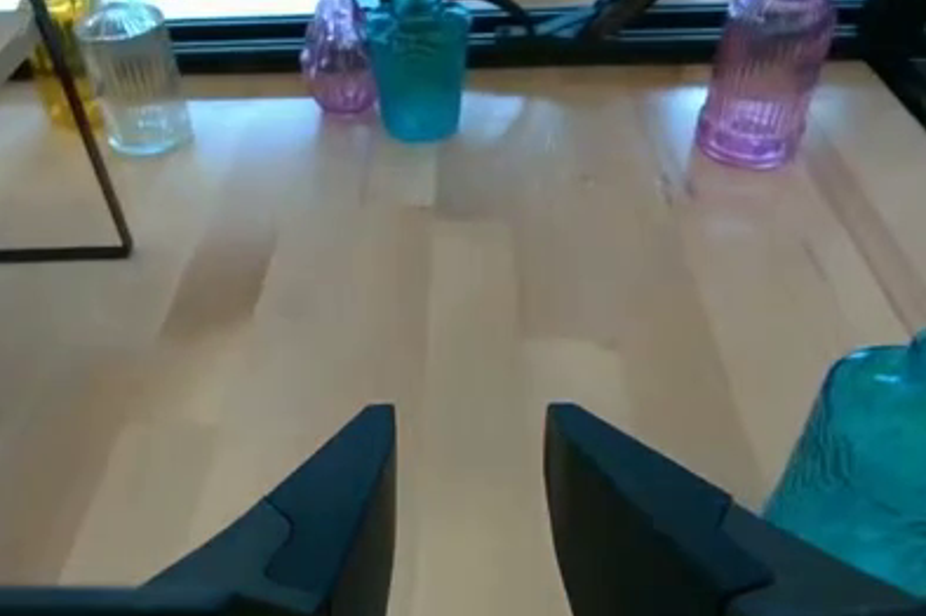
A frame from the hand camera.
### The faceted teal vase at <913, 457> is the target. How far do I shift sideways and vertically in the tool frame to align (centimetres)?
You'd move 13.8 centimetres to the right and 6.1 centimetres down.

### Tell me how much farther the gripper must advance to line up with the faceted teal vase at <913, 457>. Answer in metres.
Around 0.092 metres forward.

